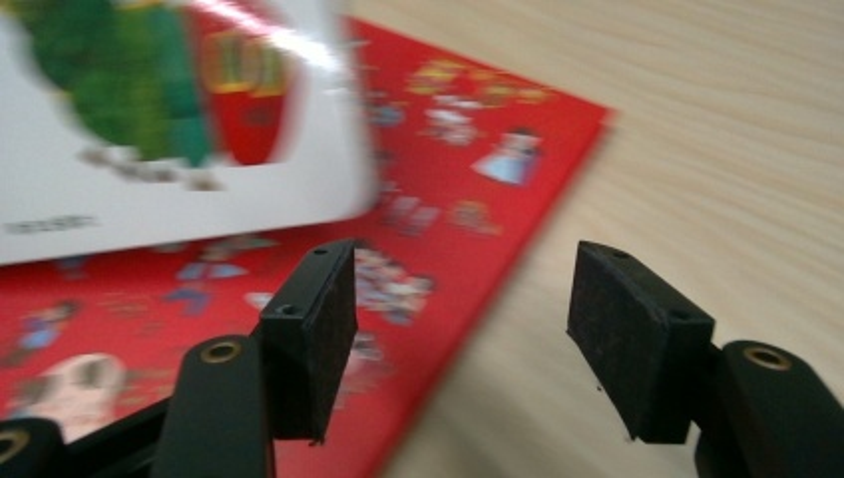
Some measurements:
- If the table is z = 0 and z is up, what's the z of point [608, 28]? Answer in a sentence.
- It's 0.0 cm up.
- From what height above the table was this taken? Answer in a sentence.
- It's 13.6 cm up.
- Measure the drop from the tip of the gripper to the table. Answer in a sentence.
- I'd estimate 3.7 cm.
